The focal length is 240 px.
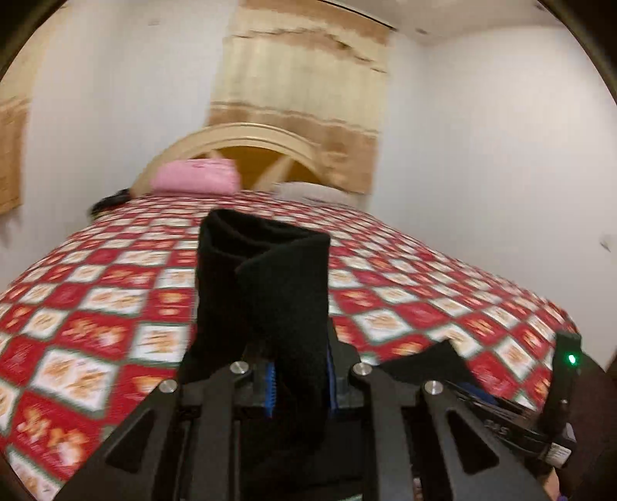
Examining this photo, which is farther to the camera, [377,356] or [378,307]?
[378,307]

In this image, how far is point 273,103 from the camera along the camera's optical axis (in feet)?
5.045

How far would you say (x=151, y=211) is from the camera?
34.44 inches

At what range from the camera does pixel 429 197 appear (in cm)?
182.8

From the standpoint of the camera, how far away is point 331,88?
5.182ft

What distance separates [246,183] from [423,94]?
186.6 centimetres

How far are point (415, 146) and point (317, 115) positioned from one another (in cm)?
98.7

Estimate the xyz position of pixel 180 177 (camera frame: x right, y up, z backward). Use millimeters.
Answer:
(-728, 511, -1225)

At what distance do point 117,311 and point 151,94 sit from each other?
1891 millimetres

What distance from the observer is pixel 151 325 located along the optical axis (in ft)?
0.970

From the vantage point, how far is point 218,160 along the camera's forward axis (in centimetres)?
145.5

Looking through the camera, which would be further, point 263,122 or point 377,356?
point 263,122

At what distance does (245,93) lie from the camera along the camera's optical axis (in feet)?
4.730

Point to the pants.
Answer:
[266,278]

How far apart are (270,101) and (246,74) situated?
313 mm

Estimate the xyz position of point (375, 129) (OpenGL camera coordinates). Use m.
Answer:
(0.652, 1.187, -1.789)

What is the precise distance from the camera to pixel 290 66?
1.424 metres

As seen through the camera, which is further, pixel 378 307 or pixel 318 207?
pixel 318 207
